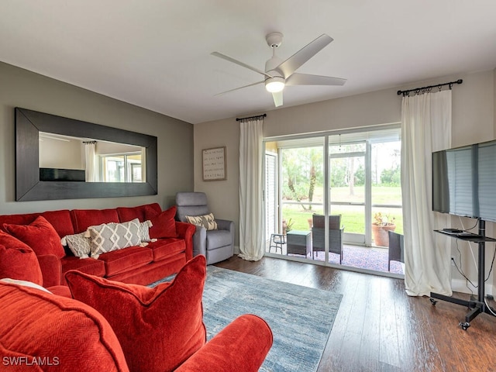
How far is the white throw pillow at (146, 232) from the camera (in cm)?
339.3
